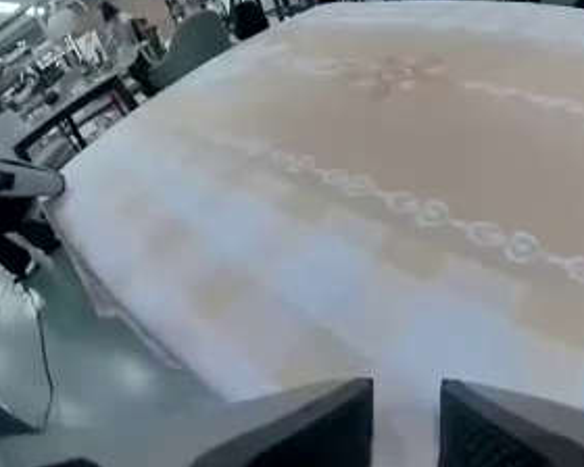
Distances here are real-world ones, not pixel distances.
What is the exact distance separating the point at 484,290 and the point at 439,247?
37mm

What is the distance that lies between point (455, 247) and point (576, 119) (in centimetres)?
17.3

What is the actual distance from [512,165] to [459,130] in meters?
0.06

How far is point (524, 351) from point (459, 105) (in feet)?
0.72

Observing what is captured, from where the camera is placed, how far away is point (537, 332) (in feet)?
0.36

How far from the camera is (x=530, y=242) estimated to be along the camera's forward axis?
135mm

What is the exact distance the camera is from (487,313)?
0.12 meters

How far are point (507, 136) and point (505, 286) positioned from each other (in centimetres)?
13.5

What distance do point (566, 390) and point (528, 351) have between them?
0.03 metres

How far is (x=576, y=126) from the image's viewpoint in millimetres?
172

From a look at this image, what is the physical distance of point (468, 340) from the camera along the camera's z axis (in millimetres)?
122

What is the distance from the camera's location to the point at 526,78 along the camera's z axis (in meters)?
0.23

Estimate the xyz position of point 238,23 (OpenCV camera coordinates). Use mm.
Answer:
(-705, -2222, 3189)

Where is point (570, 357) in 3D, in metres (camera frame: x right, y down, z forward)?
(0.115, 0.058, 0.095)

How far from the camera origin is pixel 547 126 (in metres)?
0.18

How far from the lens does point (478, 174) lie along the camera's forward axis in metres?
0.18

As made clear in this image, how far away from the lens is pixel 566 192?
0.469 feet

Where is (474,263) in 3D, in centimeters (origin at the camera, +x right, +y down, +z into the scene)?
(9.3, 1.7, 14.4)
